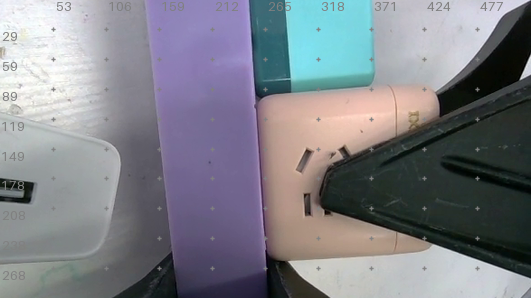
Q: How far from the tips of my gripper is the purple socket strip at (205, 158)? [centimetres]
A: 5.3
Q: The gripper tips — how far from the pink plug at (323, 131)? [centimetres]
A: 6.8
